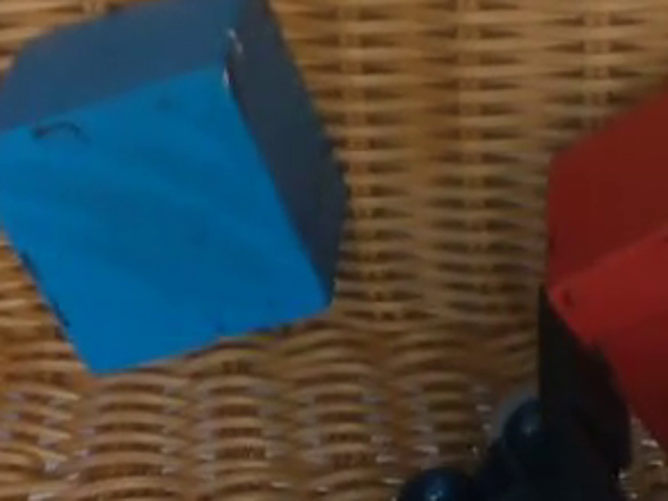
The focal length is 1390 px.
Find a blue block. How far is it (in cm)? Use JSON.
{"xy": [147, 154], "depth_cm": 23.8}
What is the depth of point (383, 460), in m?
0.303
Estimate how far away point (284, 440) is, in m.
0.307
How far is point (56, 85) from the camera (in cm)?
24.8
